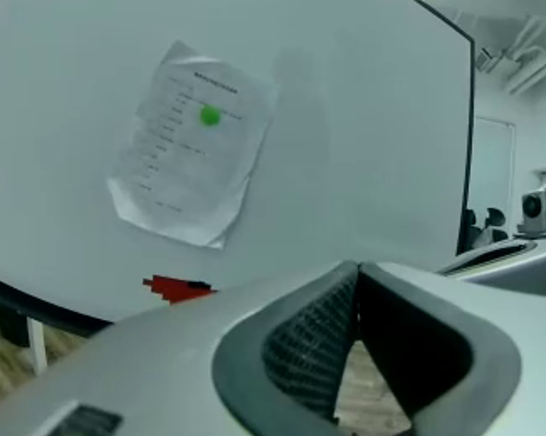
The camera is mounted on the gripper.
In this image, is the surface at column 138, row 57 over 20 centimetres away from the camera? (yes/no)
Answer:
yes
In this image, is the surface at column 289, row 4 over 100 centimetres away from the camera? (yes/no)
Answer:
no
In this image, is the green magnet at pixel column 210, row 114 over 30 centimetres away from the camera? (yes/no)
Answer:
yes
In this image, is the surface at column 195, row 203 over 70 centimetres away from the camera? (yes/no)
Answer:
no
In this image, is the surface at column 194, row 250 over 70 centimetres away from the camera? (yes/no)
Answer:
no
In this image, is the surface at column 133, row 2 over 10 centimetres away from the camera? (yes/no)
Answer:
yes
